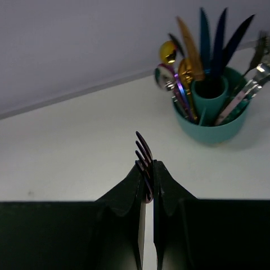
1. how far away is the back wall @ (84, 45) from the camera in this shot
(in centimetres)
54.7
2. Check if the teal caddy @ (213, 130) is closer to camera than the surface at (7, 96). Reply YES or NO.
YES
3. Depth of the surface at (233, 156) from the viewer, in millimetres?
437
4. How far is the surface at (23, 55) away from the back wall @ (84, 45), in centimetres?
15.3
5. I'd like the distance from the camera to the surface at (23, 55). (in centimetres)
55.9
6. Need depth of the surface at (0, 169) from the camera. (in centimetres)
61.2
